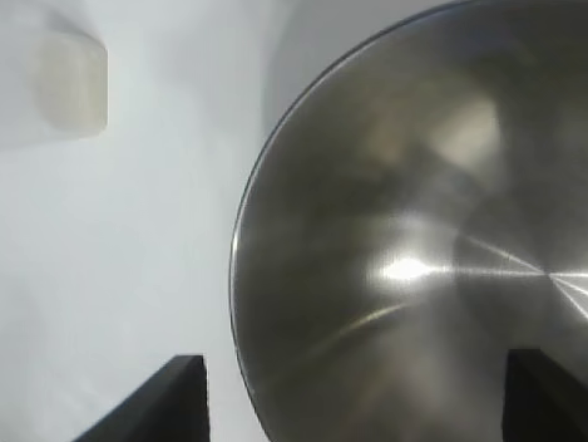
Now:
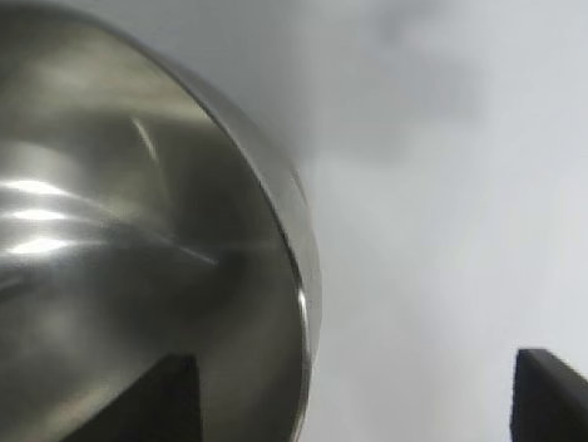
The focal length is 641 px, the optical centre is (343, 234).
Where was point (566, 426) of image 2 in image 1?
on the gripper
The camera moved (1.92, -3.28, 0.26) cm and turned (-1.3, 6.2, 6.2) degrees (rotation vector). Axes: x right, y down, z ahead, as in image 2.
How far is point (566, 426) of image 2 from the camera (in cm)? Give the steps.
In image 1: it moves with the camera, so can't triangulate
Estimated depth ≈ 9.6 cm
